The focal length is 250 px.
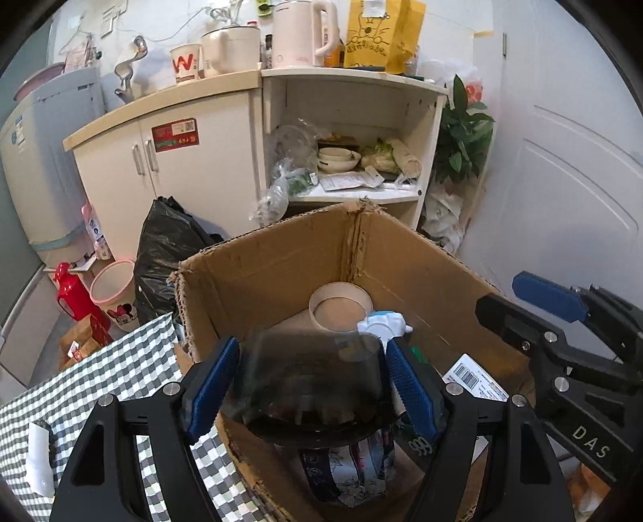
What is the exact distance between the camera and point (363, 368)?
0.309 feet

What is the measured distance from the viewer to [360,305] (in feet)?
1.14

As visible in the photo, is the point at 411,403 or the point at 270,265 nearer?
the point at 411,403

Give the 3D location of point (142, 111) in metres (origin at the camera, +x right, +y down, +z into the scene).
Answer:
(-0.448, -0.437, 0.430)

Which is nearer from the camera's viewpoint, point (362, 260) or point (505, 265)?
point (362, 260)

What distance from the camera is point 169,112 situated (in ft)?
1.51

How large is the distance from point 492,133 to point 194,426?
1.07 metres

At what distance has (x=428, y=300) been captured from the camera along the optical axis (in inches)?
10.01

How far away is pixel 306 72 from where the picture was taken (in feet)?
1.43

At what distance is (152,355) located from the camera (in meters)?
0.23

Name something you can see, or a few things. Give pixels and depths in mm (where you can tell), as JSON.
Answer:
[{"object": "checked cloth", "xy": [100, 381]}, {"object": "floral-patterned packet", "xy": [354, 470], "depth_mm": 150}, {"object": "cardboard box", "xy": [422, 264], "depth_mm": 243}]

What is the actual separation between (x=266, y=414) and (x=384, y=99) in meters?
1.04

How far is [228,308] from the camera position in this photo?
0.849 ft

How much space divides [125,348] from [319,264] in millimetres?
272

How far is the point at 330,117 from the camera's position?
2.711 feet

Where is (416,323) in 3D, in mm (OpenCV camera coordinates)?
(128, 58, 281)

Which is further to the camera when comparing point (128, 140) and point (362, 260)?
point (128, 140)

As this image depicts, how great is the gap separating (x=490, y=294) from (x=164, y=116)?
0.74 m
